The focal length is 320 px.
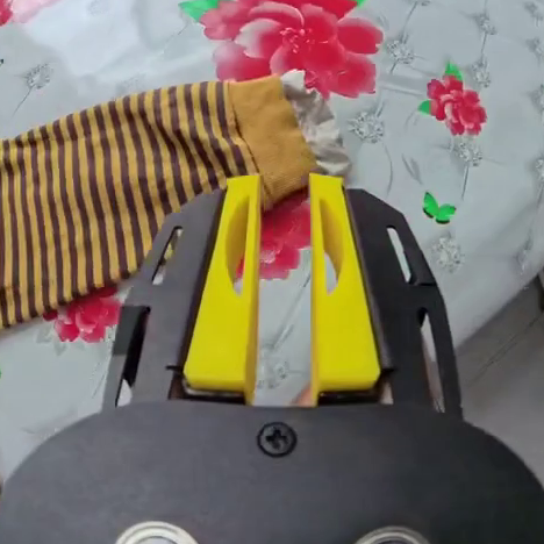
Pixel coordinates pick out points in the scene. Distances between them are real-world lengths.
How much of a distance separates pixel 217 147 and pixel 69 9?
0.669 feet

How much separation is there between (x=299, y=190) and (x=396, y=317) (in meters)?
0.14

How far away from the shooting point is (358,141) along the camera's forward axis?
198 mm

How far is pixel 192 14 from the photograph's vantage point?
0.632ft

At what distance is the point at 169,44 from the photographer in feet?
0.63

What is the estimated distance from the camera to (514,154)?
20.8 centimetres

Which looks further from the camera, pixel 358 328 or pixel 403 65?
pixel 403 65

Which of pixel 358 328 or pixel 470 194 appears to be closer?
pixel 358 328

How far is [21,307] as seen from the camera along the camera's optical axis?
183 mm

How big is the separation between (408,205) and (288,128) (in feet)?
0.31

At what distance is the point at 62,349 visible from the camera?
187mm

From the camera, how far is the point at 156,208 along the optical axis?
0.20 meters

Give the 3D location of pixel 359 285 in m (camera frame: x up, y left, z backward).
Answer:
(-0.004, -0.022, -0.080)

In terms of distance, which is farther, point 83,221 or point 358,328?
point 83,221

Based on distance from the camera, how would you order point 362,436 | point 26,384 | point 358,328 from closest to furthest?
1. point 362,436
2. point 358,328
3. point 26,384

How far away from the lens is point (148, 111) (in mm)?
185

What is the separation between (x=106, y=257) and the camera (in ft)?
0.63

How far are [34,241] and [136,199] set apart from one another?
0.08 metres

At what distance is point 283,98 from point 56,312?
20.6cm

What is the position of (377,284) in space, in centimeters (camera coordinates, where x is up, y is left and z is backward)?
(-0.4, -2.6, -8.0)

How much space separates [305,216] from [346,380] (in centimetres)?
14.6

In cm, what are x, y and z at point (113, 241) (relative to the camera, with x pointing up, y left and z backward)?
(1.6, 10.1, -19.4)

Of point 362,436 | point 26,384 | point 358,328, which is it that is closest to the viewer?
point 362,436
